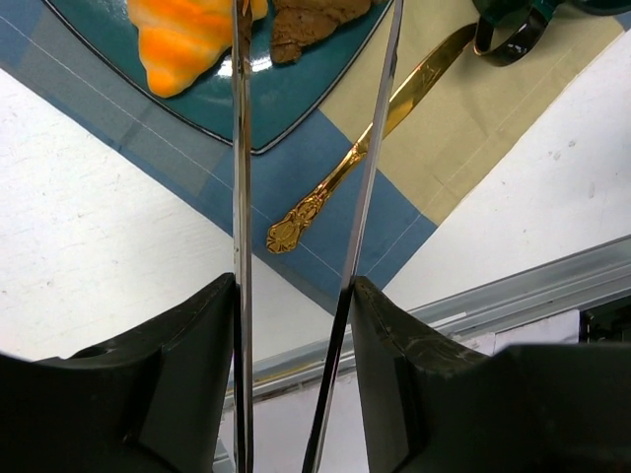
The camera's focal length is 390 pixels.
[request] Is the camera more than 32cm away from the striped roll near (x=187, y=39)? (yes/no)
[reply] no
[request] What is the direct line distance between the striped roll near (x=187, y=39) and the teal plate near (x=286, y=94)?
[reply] Close to 7.2cm.
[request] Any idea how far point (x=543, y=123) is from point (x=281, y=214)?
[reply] About 22.7cm apart.
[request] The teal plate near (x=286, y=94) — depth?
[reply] Its depth is about 26.4cm.
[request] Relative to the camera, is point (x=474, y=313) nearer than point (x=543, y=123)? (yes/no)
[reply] no
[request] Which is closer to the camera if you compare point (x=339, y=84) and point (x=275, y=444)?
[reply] Point (x=339, y=84), by the look of it.
